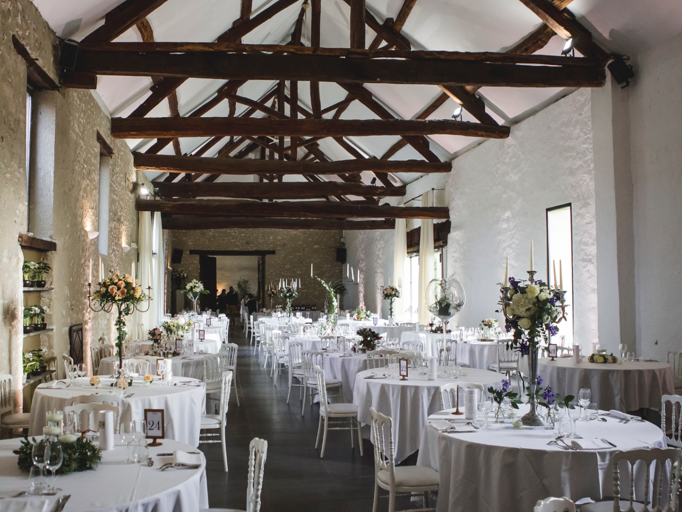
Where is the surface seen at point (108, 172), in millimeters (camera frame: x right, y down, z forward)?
(-3706, -1328, 9145)

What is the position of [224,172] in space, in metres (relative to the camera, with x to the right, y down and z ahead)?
(-2.15, -1.53, 10.70)

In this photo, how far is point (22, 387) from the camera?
5.13 m

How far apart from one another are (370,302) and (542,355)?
460 inches

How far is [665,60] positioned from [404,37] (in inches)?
172

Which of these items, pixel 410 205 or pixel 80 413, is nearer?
pixel 80 413

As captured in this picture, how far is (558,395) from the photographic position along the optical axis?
143 inches

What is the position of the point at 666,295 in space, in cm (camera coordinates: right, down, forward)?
(358, 44, 672)

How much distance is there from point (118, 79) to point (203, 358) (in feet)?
13.6

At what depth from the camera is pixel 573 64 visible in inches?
289

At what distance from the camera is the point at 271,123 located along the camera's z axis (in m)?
8.55

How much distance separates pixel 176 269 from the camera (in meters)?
20.5

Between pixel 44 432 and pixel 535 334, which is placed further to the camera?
pixel 535 334

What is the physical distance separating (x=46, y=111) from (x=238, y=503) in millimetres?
4499

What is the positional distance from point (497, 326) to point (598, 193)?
2.80 m

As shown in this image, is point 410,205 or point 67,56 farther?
point 410,205

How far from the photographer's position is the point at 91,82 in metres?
6.22

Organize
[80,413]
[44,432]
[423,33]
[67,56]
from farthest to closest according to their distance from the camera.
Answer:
1. [423,33]
2. [67,56]
3. [80,413]
4. [44,432]

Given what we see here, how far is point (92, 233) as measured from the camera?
7.59m

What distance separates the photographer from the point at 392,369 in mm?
5785

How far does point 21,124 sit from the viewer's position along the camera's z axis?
5171 millimetres

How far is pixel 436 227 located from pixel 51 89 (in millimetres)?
8819

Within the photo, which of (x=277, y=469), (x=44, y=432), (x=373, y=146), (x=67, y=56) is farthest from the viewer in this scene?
(x=373, y=146)
